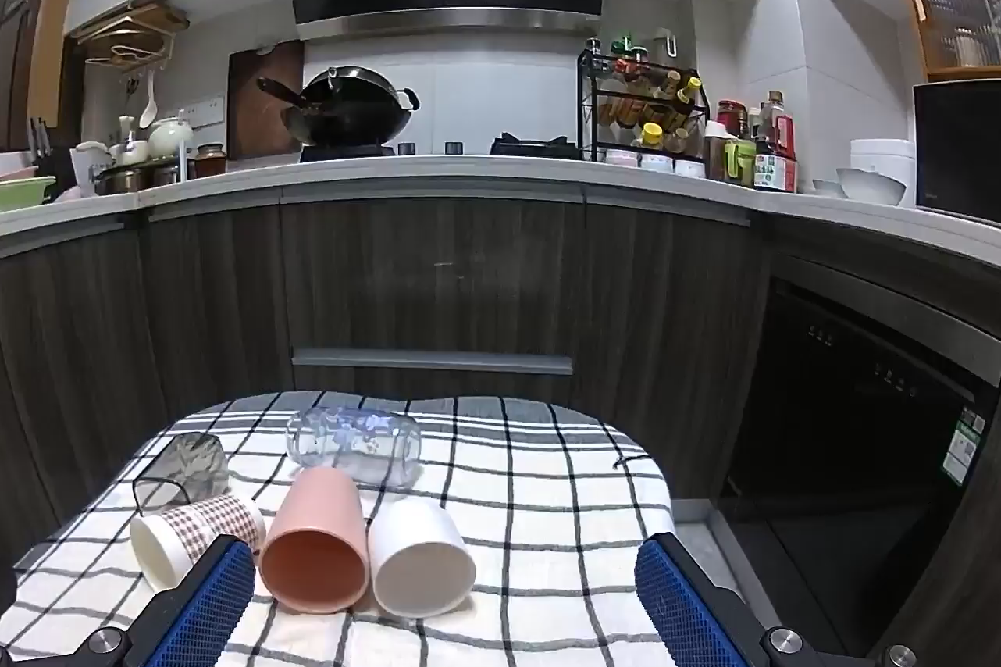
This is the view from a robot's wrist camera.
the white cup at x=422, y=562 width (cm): 6
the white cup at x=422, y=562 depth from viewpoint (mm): 289
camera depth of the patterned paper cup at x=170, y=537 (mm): 277
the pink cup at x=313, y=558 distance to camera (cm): 32
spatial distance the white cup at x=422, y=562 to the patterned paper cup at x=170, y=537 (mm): 170
